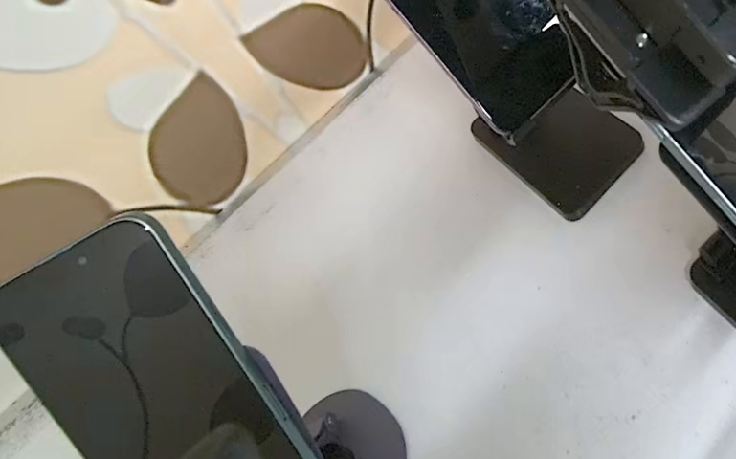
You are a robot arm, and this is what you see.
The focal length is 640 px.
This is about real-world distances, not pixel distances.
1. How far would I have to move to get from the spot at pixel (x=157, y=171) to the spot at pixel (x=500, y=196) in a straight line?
26.3 centimeters
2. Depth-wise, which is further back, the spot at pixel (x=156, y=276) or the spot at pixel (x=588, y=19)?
the spot at pixel (x=156, y=276)
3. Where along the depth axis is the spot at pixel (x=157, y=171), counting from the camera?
54.8 centimeters
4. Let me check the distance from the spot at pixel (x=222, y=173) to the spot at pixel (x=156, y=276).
27.4 centimeters
